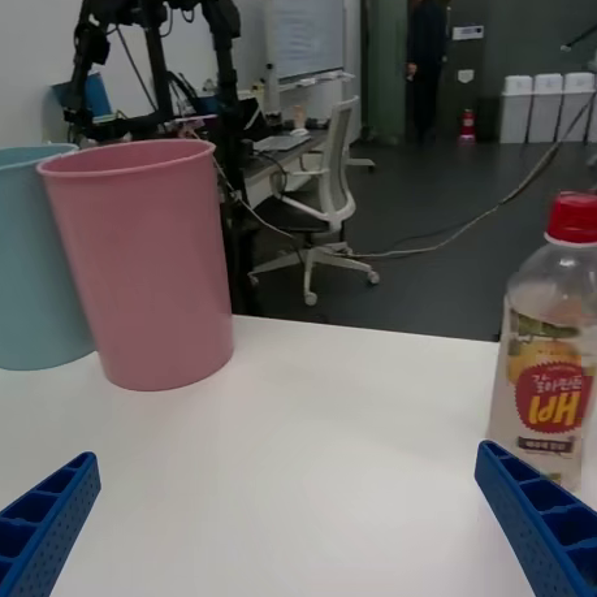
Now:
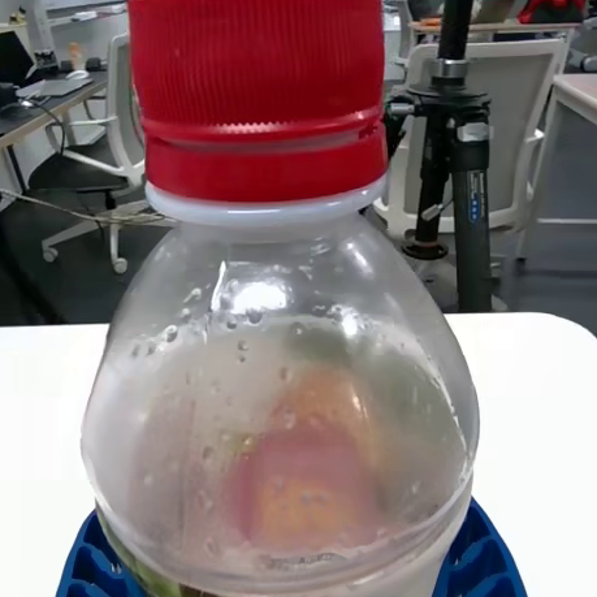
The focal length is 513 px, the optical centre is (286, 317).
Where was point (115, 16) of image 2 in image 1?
[330, 81]
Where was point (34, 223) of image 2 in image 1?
hidden
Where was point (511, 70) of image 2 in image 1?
out of view
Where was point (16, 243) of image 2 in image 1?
hidden
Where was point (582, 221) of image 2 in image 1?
out of view
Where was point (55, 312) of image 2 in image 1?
hidden
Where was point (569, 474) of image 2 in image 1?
out of view
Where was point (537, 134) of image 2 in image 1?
out of view
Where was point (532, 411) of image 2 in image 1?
out of view
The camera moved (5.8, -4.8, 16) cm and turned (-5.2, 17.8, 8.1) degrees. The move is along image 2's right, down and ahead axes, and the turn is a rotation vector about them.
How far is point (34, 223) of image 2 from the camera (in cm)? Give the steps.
In image 1: hidden, so can't triangulate
Depth by eye ≈ 275.9 cm
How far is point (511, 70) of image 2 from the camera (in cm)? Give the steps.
In image 1: out of view, so can't triangulate
Depth by eye ≈ 137.2 cm
